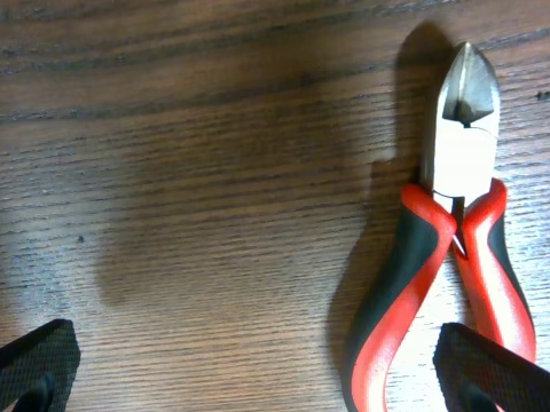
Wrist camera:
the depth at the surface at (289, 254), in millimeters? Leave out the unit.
98

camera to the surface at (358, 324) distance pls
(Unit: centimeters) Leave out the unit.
10

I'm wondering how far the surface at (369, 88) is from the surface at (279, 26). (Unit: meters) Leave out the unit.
0.02

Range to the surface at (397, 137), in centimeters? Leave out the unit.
9

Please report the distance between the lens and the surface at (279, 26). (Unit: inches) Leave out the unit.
3

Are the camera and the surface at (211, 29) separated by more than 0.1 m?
No

